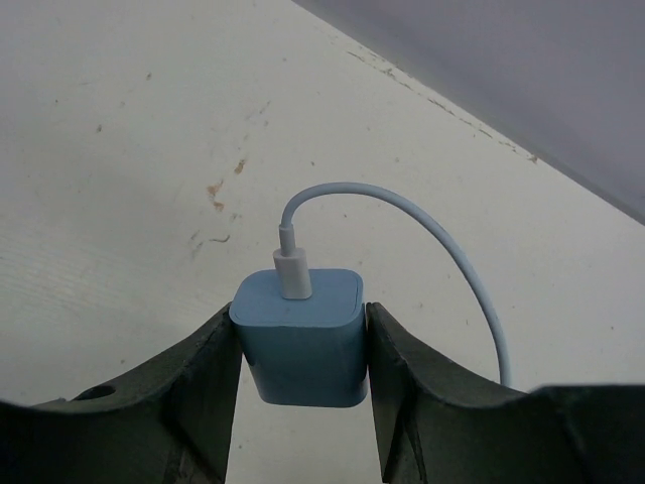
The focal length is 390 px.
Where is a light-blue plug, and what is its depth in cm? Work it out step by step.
Pixel: (303, 345)
Endpoints: (240, 340), (364, 337)
Size in pixels = sqrt((364 - 240)**2 + (340 - 337)**2) = 124 px
True size ~ 3.9 cm
Distance = focal length * true size / size in pixels = 390 * 3.9 / 124 = 12.3 cm
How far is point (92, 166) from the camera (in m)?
0.28
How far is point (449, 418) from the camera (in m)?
0.05
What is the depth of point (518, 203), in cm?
47.9
